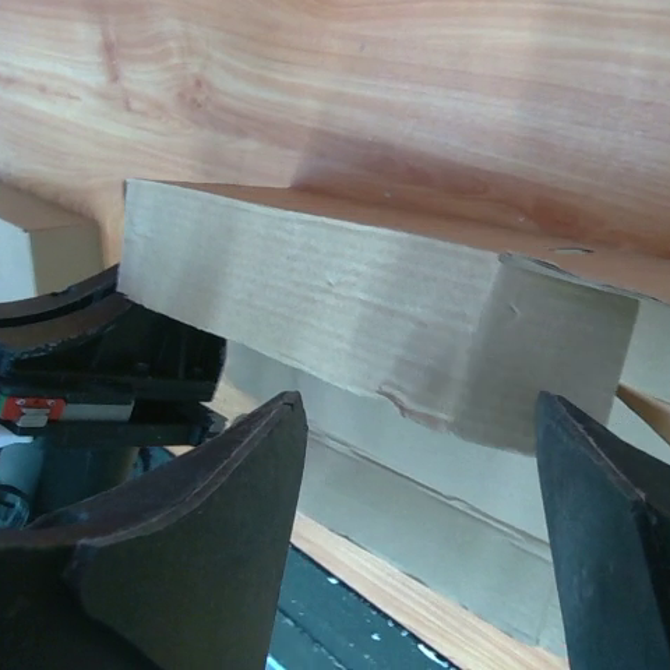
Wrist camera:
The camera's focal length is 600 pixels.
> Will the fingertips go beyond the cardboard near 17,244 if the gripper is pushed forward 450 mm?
yes
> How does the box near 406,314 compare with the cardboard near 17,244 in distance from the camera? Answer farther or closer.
closer
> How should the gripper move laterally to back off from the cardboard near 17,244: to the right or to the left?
right
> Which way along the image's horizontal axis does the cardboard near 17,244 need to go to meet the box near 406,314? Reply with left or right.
right
